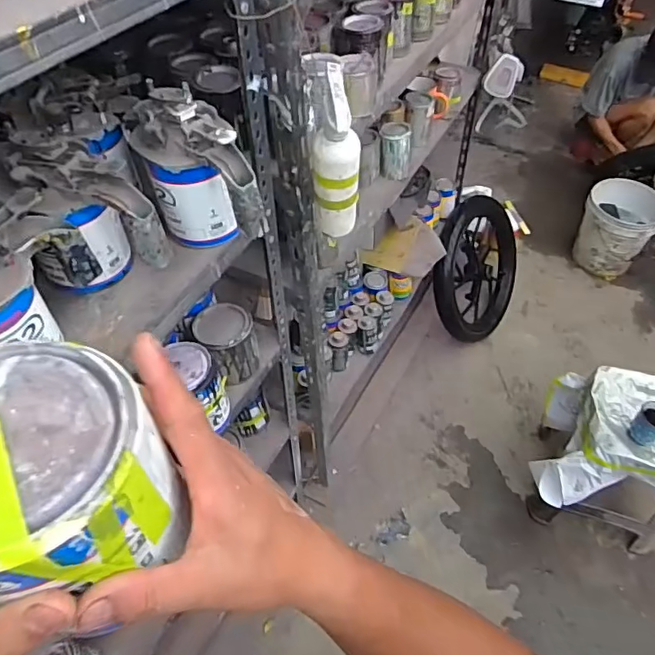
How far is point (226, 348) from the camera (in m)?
0.863
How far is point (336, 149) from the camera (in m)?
0.695
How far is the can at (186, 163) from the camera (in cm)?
63.8
